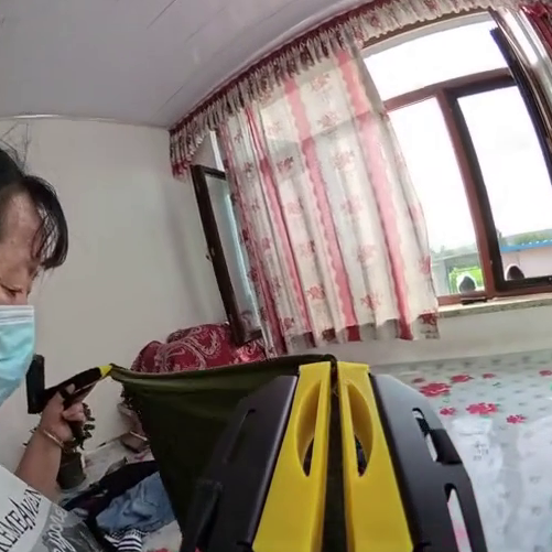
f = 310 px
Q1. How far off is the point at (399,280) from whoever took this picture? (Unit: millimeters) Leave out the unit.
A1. 2168

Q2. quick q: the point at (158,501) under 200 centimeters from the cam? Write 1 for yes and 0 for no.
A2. 1

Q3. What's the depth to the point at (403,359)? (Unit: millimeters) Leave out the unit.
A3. 2267

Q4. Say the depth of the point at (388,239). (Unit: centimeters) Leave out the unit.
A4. 219.8

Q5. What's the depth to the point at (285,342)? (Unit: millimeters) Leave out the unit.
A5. 2842

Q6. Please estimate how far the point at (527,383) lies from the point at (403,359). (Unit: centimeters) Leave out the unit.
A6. 101.5

